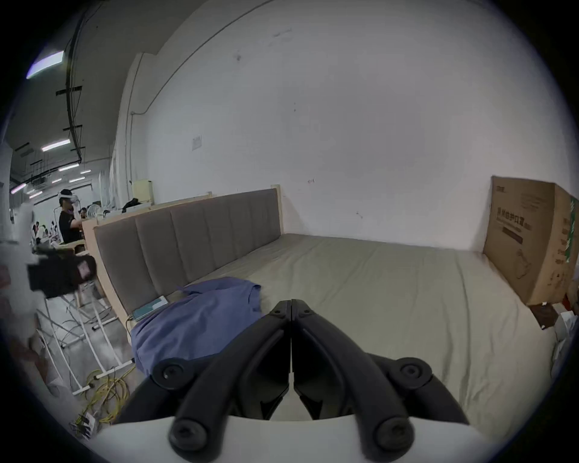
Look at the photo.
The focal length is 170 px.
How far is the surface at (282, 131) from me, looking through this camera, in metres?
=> 1.118 m
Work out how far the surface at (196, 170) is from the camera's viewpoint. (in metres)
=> 1.746 m
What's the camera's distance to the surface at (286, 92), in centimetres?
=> 99.9 cm
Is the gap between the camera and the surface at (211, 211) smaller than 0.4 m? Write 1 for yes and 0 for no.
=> 0
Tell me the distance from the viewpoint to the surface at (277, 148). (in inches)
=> 46.4 in
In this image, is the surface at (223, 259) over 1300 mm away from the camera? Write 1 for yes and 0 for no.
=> 0
